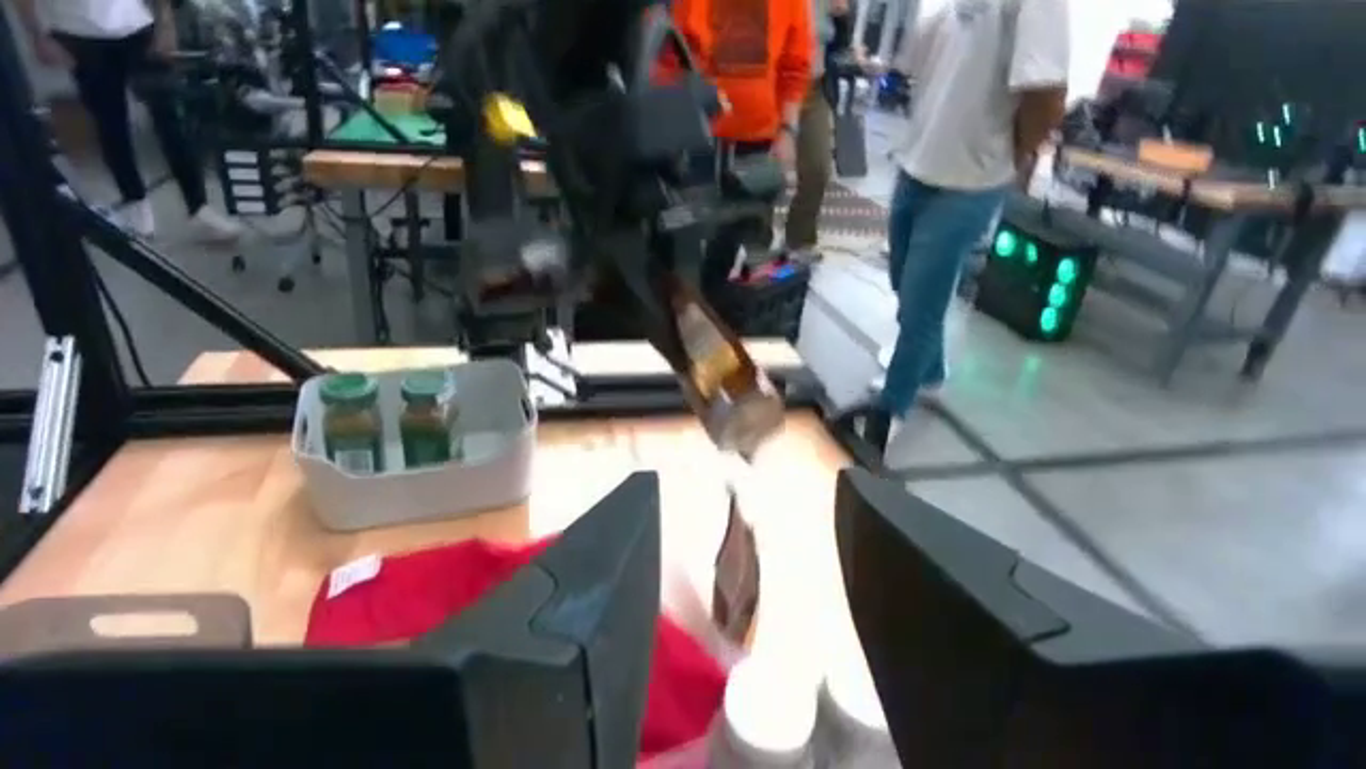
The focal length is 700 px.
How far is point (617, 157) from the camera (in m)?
0.326
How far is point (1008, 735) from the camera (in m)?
0.061
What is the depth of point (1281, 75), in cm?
366.4
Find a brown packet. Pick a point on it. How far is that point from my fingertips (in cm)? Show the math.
Where the fingertips would meet: pixel (751, 506), depth ≈ 10.9 cm
Brown packet: pixel (737, 556), depth ≈ 48.0 cm
Ahead = object depth − fingertip depth = 48.0 − 10.9 = 37.1 cm
Right of the fingertips ≈ 2.6 cm
Down from the fingertips ≈ 9.8 cm
Straight-line distance = √(ahead² + right² + down²) = √(37.1² + 2.6² + 9.8²) = 38.5 cm
